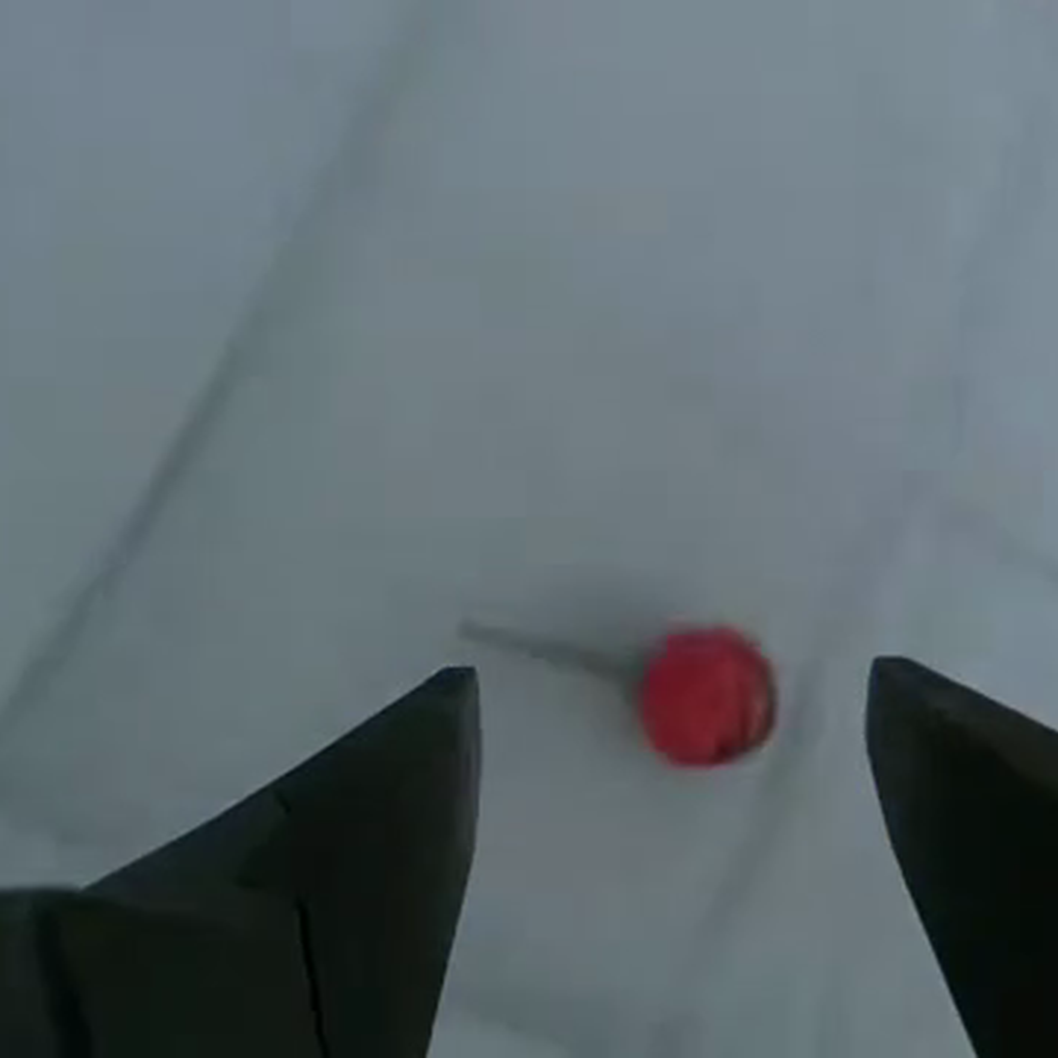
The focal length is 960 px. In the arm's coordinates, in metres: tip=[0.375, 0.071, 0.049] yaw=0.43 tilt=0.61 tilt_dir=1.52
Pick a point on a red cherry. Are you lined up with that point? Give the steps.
Red cherry: pixel (703, 697)
Going straight down, the gripper lands at: (551, 709)
Offset right in the picture: about 0.023 m
Offset up in the picture: about 0.002 m
Picture right, in the arm's axes = (cos(yaw), sin(yaw)) = (cos(0.43), sin(0.43)) = (0.909, 0.417)
Picture up, in the arm's axes = (-sin(yaw), cos(yaw)) = (-0.417, 0.909)
Move = offset right * picture right + offset up * picture up = 0.023 * (0.909, 0.417) + 0.002 * (-0.417, 0.909) = (0.020, 0.011) m
Goal = tip + move = (0.375, 0.071) + (0.020, 0.011) = (0.395, 0.082) m
Distance to move = sqrt(0.020^2 + 0.011^2) = 0.023 m
Lined up (within 0.02 m)? 0.023 >= 0.02, so no
